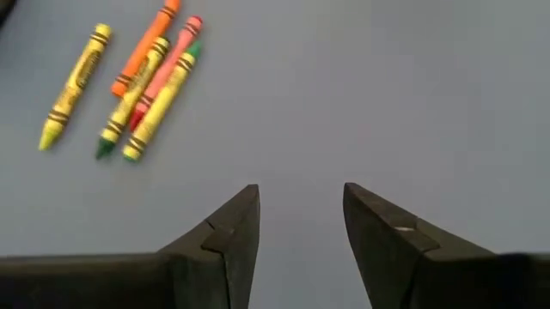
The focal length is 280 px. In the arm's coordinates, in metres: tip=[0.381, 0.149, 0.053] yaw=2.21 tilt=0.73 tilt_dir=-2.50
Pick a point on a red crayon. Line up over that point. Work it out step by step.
Red crayon: at (190, 31)
Spot straight below the gripper: (291, 221)
Offset right in the image: about -0.071 m
Offset up in the image: about 0.130 m
Image right, in the arm's axes = (cos(yaw), sin(yaw)) = (cos(2.21), sin(2.21)) = (-0.597, 0.803)
Image up, in the arm's axes = (-sin(yaw), cos(yaw)) = (-0.803, -0.597)
Move = offset right * image right + offset up * image up = -0.071 * (-0.597, 0.803) + 0.130 * (-0.803, -0.597) = (-0.062, -0.135) m
Goal = tip + move = (0.381, 0.149) + (-0.062, -0.135) = (0.319, 0.014) m
Distance to move = sqrt((-0.062)^2 + (-0.135)^2) = 0.149 m
Already lined up (within 0.02 m)? 0.149 >= 0.02, so no
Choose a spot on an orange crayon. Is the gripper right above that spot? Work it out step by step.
Orange crayon: at (121, 82)
Spot straight below the gripper: (291, 221)
Offset right in the image: about -0.109 m
Offset up in the image: about 0.085 m
Image right, in the arm's axes = (cos(yaw), sin(yaw)) = (cos(2.21), sin(2.21)) = (-0.597, 0.803)
Image up, in the arm's axes = (-sin(yaw), cos(yaw)) = (-0.803, -0.597)
Move = offset right * image right + offset up * image up = -0.109 * (-0.597, 0.803) + 0.085 * (-0.803, -0.597) = (-0.003, -0.138) m
Goal = tip + move = (0.381, 0.149) + (-0.003, -0.138) = (0.378, 0.011) m
Distance to move = sqrt((-0.003)^2 + (-0.138)^2) = 0.138 m
Lined up (within 0.02 m)? 0.138 >= 0.02, so no
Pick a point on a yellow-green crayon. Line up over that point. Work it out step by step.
Yellow-green crayon: at (143, 132)
Spot straight below the gripper: (291, 221)
Offset right in the image: about -0.090 m
Offset up in the image: about 0.051 m
Image right, in the arm's axes = (cos(yaw), sin(yaw)) = (cos(2.21), sin(2.21)) = (-0.597, 0.803)
Image up, in the arm's axes = (-sin(yaw), cos(yaw)) = (-0.803, -0.597)
Move = offset right * image right + offset up * image up = -0.090 * (-0.597, 0.803) + 0.051 * (-0.803, -0.597) = (0.013, -0.103) m
Goal = tip + move = (0.381, 0.149) + (0.013, -0.103) = (0.394, 0.046) m
Distance to move = sqrt(0.013^2 + (-0.103)^2) = 0.104 m
Already lined up (within 0.02 m)? 0.104 >= 0.02, so no
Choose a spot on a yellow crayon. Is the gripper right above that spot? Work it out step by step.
Yellow crayon: at (60, 112)
Spot straight below the gripper: (291, 221)
Offset right in the image: about -0.144 m
Offset up in the image: about 0.063 m
Image right, in the arm's axes = (cos(yaw), sin(yaw)) = (cos(2.21), sin(2.21)) = (-0.597, 0.803)
Image up, in the arm's axes = (-sin(yaw), cos(yaw)) = (-0.803, -0.597)
Move = offset right * image right + offset up * image up = -0.144 * (-0.597, 0.803) + 0.063 * (-0.803, -0.597) = (0.035, -0.153) m
Goal = tip + move = (0.381, 0.149) + (0.035, -0.153) = (0.416, -0.004) m
Distance to move = sqrt(0.035^2 + (-0.153)^2) = 0.157 m
Lined up (within 0.02 m)? 0.157 >= 0.02, so no
